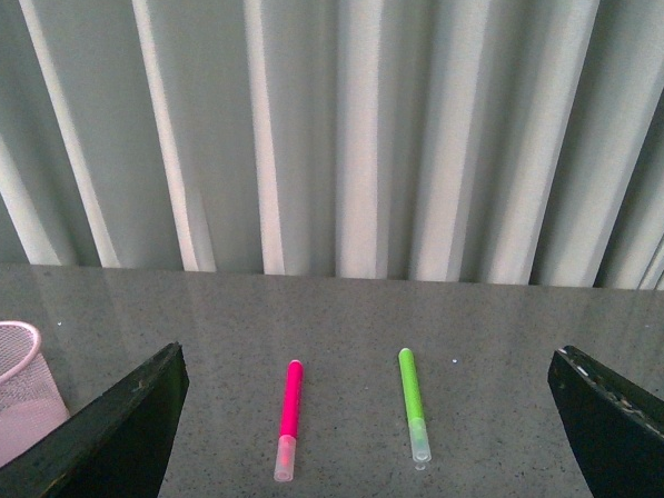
how about the surface at (101,411), is it farther than 3.5 cm from the camera
Yes or no? Yes.
Please give distance of the surface at (101,411) from the surface at (125,352). (in centimeters) Answer in a sentence. Measured point to point, the surface at (101,411) and the surface at (125,352) are 47.8 cm apart.
distance from camera to the surface at (157,384)? (in centimeters) Answer in a sentence. Relative to the camera, the surface at (157,384) sits at a depth of 8.4 cm.
